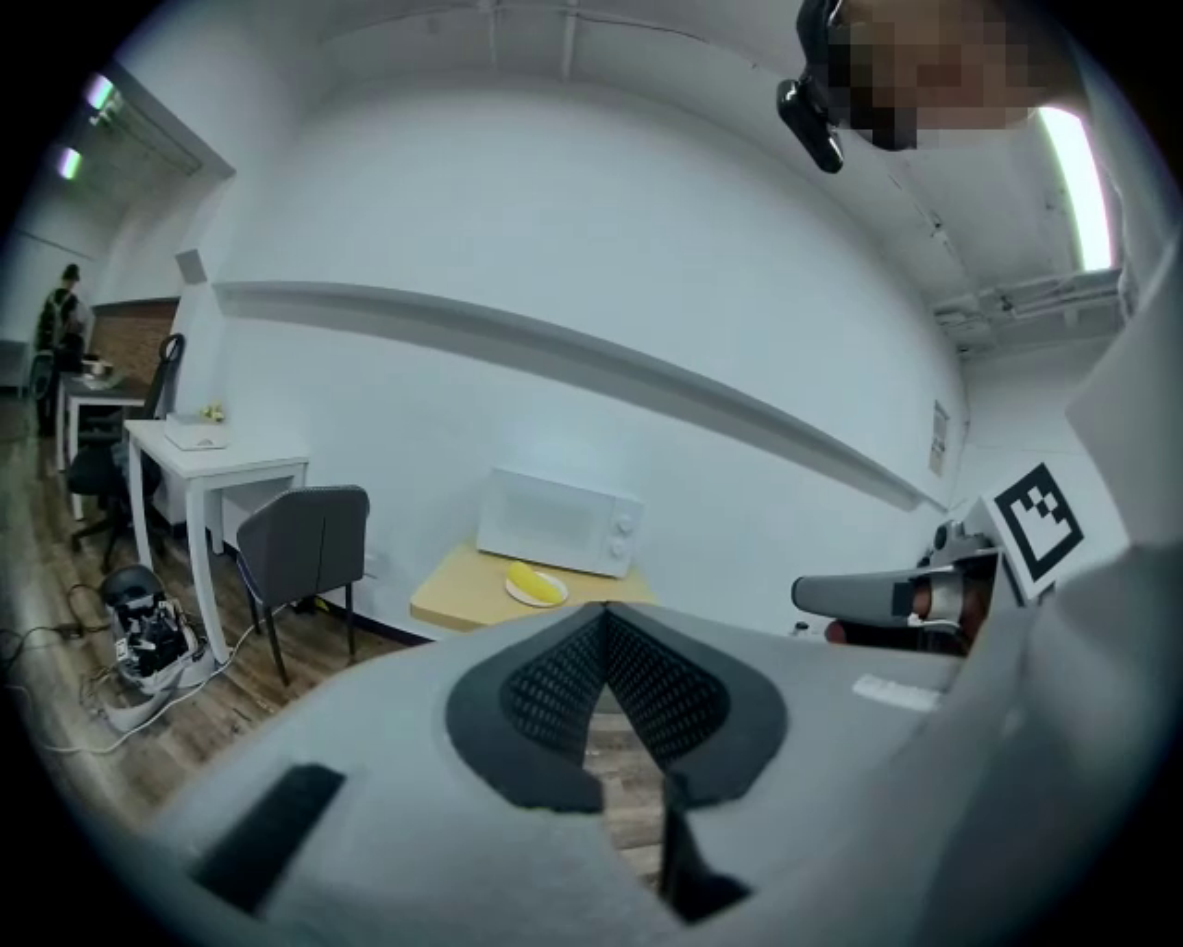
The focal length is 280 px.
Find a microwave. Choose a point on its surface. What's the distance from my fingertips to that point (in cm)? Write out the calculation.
Where the fingertips would meet: pixel (614, 598), depth ≈ 11.0 cm
Microwave: pixel (531, 518), depth ≈ 76.4 cm
Ahead = object depth - fingertip depth = 76.4 - 11.0 = 65.4 cm
Right of the fingertips ≈ -18.7 cm
Down from the fingertips ≈ 8.2 cm
Straight-line distance = √(ahead² + right² + down²) = √(65.4² + (-18.7)² + 8.2²) = 68.5 cm
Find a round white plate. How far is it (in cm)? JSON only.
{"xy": [527, 600], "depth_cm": 59.3}
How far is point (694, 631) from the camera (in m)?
0.083
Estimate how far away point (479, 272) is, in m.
0.818
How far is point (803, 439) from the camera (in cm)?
121.3
